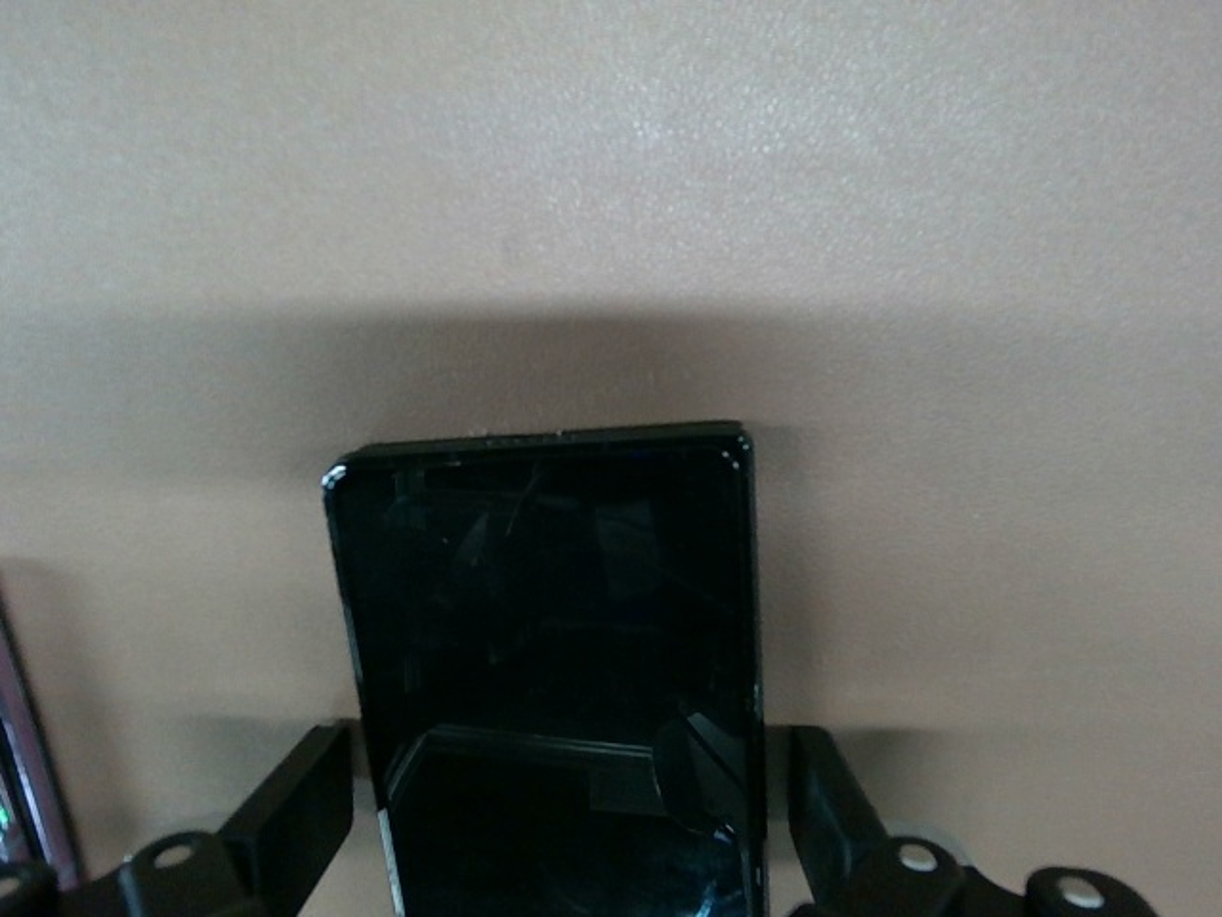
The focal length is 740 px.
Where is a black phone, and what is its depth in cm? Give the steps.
Position in the image: (548, 591)
Edge pixels: (358, 684), (759, 668)
Size in pixels = sqrt((759 - 358)^2 + (684 - 668)^2) = 401 px
Real size ≈ 6.7 cm
Distance = focal length * real size / size in pixels = 740 * 6.7 / 401 = 12.4 cm
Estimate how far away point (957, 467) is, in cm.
12.5
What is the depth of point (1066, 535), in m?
0.13
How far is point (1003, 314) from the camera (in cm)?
11.9
